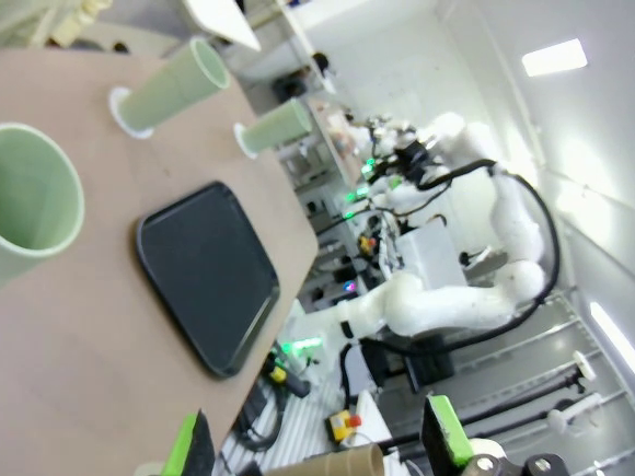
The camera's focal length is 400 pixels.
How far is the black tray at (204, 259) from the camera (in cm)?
64.0
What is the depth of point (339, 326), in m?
1.089
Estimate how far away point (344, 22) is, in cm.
357.3
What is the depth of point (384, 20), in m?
3.862
